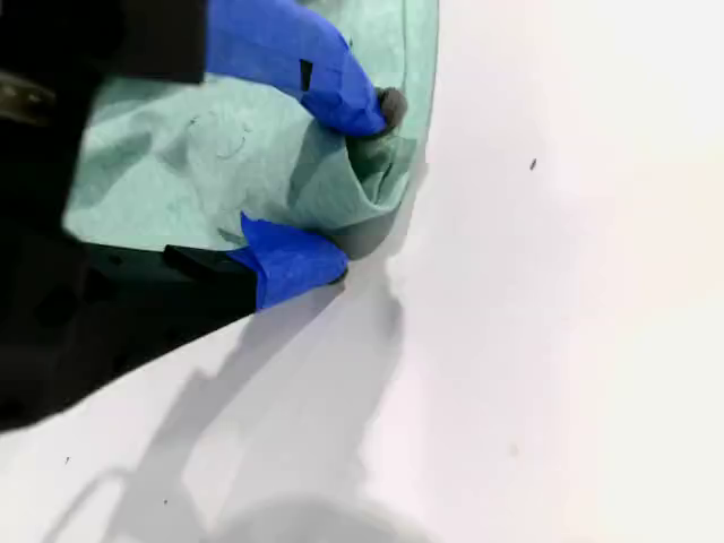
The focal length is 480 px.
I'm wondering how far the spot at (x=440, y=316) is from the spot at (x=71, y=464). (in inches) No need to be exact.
6 inches

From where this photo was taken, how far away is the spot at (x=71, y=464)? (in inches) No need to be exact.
7 inches

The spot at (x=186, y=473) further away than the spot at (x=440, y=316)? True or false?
true

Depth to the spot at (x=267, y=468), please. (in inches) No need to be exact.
6 inches

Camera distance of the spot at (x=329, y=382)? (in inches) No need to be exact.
6 inches

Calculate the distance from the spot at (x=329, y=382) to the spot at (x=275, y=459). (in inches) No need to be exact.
1 inch

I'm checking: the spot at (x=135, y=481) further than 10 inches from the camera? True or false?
false

